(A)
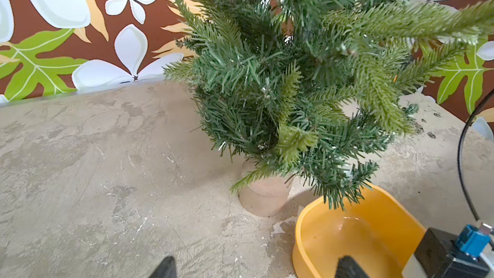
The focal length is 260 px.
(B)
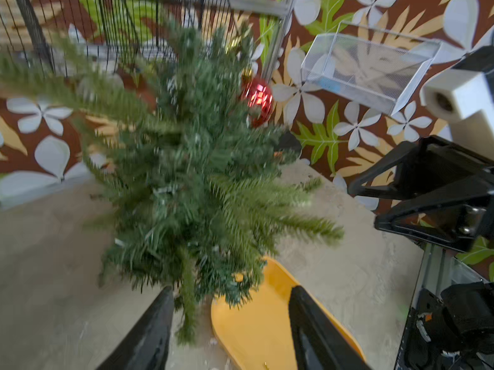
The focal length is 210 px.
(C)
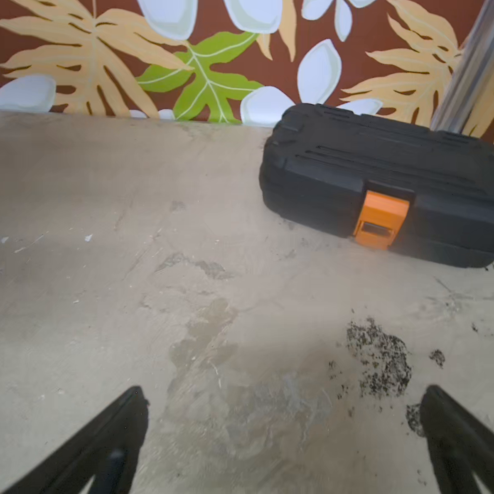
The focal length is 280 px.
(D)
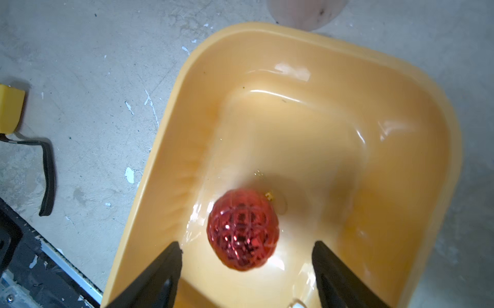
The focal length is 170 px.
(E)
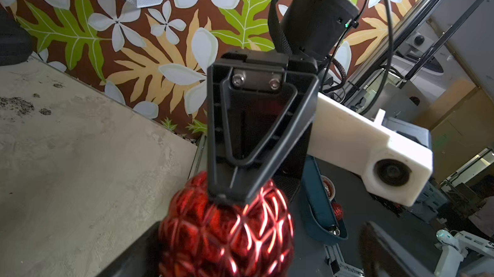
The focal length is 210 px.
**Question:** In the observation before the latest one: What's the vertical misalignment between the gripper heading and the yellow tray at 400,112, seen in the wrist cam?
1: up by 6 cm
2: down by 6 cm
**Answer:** 1

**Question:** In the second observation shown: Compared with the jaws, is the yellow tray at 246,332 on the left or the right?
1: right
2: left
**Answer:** 1

